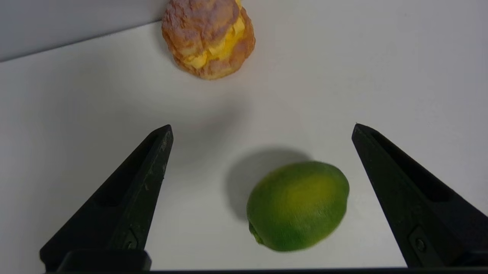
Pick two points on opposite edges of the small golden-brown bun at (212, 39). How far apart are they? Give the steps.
Actual size ≈ 7.6 cm
Opposite edges: (165, 39), (254, 39)
Apparent size = 254 − 165 = 89 px
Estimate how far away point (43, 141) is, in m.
0.248
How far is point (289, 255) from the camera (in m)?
0.236
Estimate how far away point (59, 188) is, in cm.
24.5
